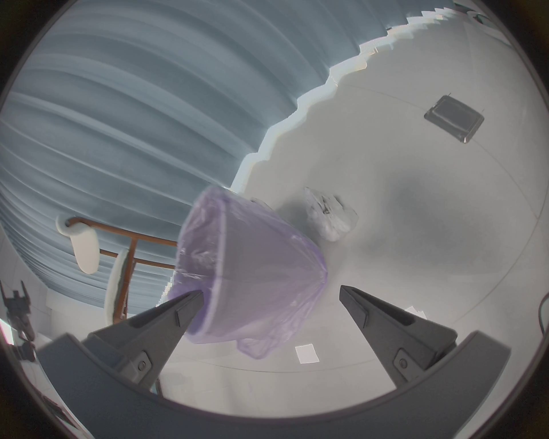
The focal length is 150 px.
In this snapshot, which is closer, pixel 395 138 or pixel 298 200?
pixel 395 138

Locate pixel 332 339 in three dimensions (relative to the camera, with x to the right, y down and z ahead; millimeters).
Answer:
(115, 234, 225)

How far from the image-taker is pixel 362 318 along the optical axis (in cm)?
6.5

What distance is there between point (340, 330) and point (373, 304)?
0.801 ft

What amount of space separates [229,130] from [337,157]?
420mm

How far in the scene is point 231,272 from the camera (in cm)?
12.3

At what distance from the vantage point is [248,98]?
47.4 cm

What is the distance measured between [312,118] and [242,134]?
0.287 meters

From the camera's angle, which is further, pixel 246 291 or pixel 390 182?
pixel 390 182

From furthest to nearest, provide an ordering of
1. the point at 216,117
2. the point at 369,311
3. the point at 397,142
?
the point at 216,117 → the point at 397,142 → the point at 369,311

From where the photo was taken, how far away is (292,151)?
1.622 feet

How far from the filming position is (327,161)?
37.1cm

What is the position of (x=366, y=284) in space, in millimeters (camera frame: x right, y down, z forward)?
(166, 116, 224)

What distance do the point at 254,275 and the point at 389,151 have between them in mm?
354

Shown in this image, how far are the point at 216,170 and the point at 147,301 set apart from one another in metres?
2.046

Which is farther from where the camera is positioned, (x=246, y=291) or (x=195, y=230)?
(x=195, y=230)

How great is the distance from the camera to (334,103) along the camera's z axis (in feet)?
1.342

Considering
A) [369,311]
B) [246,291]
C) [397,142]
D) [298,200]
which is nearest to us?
[369,311]

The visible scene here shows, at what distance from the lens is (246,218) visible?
0.509 feet

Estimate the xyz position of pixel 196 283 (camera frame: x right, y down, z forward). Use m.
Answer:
(-0.141, 0.116, 0.238)

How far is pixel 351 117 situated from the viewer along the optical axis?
0.346 m

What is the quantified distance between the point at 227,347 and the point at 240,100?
3.123ft

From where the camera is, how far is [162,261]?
921mm
